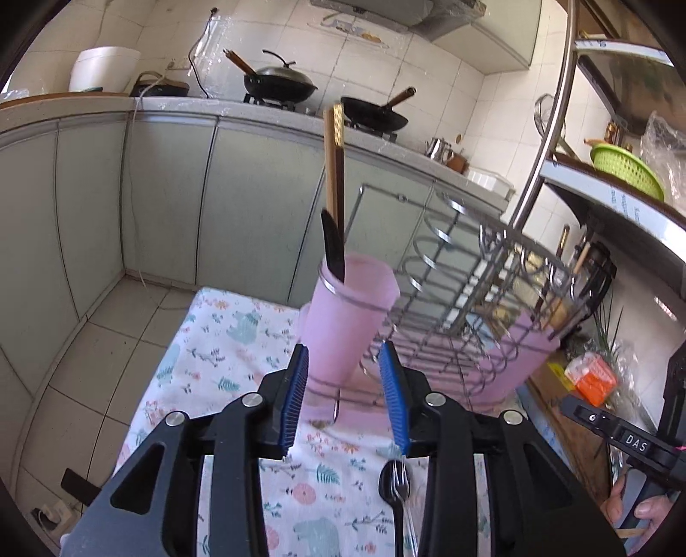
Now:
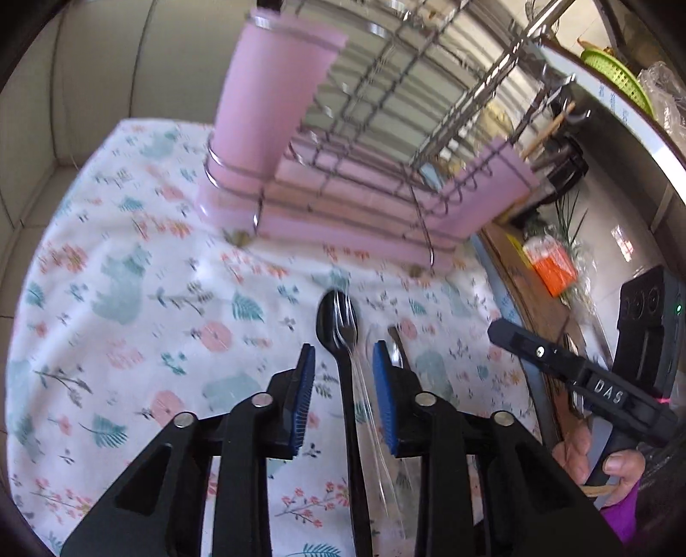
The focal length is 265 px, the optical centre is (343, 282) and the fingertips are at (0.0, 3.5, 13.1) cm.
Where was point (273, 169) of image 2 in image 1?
[347, 380]
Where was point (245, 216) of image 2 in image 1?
[327, 411]
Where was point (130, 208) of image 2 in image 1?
[228, 388]
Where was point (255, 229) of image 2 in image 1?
[334, 420]
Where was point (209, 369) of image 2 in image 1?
[298, 515]
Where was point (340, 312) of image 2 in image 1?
[397, 475]
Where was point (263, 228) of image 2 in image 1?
[340, 418]
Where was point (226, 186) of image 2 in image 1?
[312, 390]
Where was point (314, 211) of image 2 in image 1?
[378, 404]
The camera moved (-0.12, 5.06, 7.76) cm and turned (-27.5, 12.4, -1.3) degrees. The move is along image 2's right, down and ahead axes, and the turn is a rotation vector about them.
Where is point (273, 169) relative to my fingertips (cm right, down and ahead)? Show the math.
In image 1: (347, 380)
Lens distortion: too large to triangulate
Depth by eye ≈ 17.0 cm
Right of the camera ≈ -4.9 cm
Down from the camera ≈ -8.0 cm
From the fingertips = (right, down, depth) - fingertips = (-4.9, -8.0, 17.0) - (0.0, 3.5, 13.1) = (-4.9, -11.5, 3.9) cm
Between the fingers? no
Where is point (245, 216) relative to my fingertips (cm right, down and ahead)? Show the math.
In image 1: (327, 411)
Lens distortion: too large to triangulate
Depth by eye ≈ 17.4 cm
Right of the camera ≈ -6.9 cm
Down from the camera ≈ -4.7 cm
From the fingertips = (right, down, depth) - fingertips = (-6.9, -4.7, 17.4) - (0.0, 3.5, 13.1) = (-6.9, -8.2, 4.3) cm
Between the fingers? no
